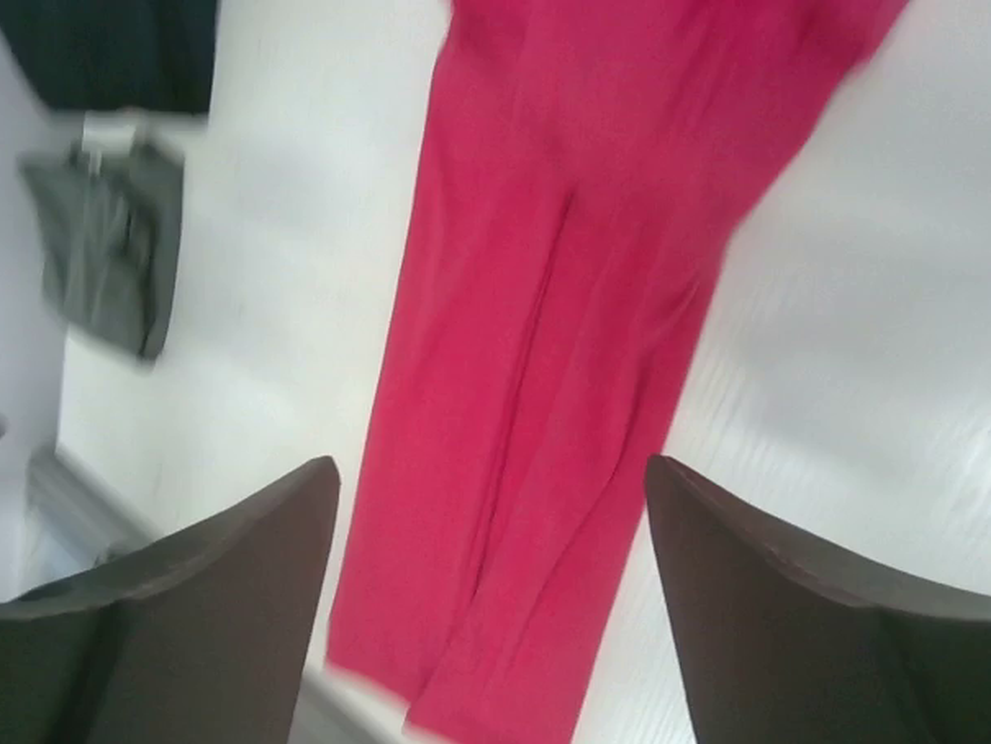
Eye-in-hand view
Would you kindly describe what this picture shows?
A bright pink garment lies spread out on a white surface between two dark gripper fingers, with a folded dark grey cloth and another dark item off to the left.
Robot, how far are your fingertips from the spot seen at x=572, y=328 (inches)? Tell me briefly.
That's about 8.7 inches.
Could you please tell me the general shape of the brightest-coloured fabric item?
Long, with two leg-like parts
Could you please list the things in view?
Pink garment, folded grey cloth, dark item, white surface, gripper fingers
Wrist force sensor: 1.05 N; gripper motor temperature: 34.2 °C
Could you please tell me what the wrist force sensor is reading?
The wrist force sensor is reading 1.05 N.
